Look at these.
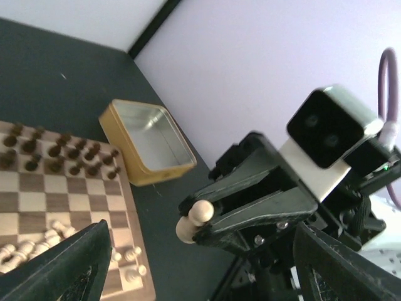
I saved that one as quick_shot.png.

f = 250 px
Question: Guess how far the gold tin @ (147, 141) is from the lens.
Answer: about 616 millimetres

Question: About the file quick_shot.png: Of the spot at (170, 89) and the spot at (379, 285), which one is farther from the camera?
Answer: the spot at (170, 89)

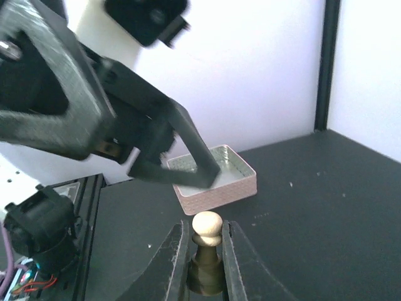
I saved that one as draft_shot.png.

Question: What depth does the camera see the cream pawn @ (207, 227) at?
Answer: about 87 millimetres

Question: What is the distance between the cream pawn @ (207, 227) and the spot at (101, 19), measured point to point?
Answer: about 144 millimetres

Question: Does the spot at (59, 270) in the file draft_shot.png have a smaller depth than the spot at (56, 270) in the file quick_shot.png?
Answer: no

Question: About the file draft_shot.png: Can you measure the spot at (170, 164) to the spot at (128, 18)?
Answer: about 508 millimetres

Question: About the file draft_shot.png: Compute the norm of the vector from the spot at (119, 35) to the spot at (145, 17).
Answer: about 23 millimetres

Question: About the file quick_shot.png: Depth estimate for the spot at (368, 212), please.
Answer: about 270 millimetres

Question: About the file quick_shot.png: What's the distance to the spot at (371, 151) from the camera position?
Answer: about 145 millimetres

